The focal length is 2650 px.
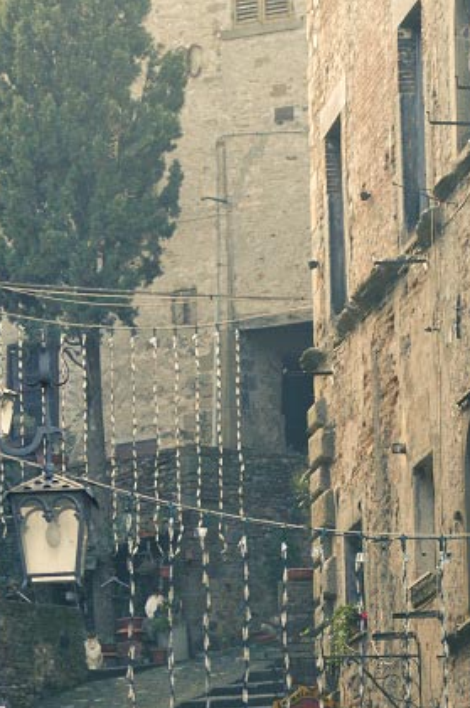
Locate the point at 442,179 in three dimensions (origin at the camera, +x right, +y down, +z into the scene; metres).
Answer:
(1.58, -1.33, 20.32)

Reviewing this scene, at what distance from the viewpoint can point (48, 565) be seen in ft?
47.5

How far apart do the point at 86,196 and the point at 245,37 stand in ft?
17.0

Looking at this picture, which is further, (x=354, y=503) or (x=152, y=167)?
(x=152, y=167)

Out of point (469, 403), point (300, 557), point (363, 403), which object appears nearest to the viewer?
point (469, 403)

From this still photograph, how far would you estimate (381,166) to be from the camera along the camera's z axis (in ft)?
77.5

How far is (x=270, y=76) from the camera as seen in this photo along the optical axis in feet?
144

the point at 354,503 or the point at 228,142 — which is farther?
the point at 228,142

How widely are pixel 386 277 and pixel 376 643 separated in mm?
3234

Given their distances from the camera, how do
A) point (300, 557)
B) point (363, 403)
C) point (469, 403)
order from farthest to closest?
point (300, 557), point (363, 403), point (469, 403)

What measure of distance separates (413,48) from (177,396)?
18797 mm

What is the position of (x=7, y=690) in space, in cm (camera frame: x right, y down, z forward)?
(-299, 441, 3468)

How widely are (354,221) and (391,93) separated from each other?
2.13m

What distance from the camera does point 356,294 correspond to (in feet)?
79.7

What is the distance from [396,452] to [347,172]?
364 centimetres

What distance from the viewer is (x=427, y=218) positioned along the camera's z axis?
2115 centimetres

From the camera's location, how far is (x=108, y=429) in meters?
42.9

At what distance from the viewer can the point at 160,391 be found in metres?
42.8

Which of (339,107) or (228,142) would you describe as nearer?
(339,107)

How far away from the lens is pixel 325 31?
26738 mm

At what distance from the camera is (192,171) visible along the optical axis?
43933mm

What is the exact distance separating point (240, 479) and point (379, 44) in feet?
59.3

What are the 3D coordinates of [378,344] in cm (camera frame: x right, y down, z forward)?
(128, -8, 2379)
